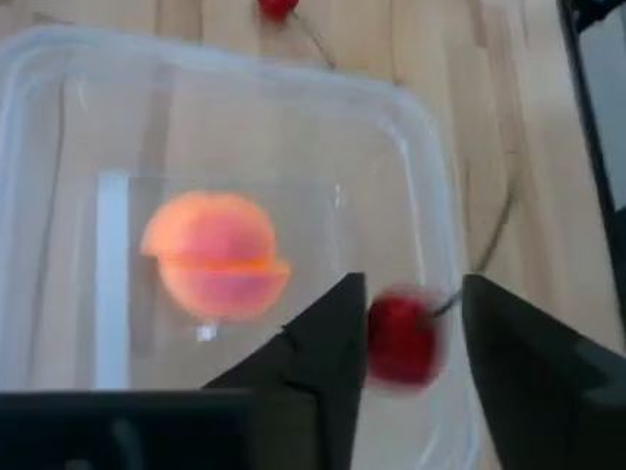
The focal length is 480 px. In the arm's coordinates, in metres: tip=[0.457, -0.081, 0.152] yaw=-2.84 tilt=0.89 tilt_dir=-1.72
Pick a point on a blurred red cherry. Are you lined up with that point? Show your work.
Blurred red cherry: pixel (402, 340)
Where the gripper would land, going straight down: (416, 294)
Offset right in the picture ≈ -0.005 m
Offset up in the picture ≈ -0.011 m
Picture right, in the arm's axes = (cos(yaw), sin(yaw)) = (cos(-2.84), sin(-2.84)) = (-0.955, -0.297)
Picture up, in the arm's axes = (-sin(yaw), cos(yaw)) = (0.297, -0.955)
Move = offset right × picture right + offset up × picture up = -0.005 × (-0.955, -0.297) + (-0.011) × (0.297, -0.955) = (0.002, 0.012) m
New position = tip + move = (0.457, -0.081) + (0.002, 0.012) = (0.459, -0.069) m
Length of the move = √(0.002² + 0.012²) = 0.012 m
Lined up (within 0.02 m)? 0.012 < 0.02, so yes
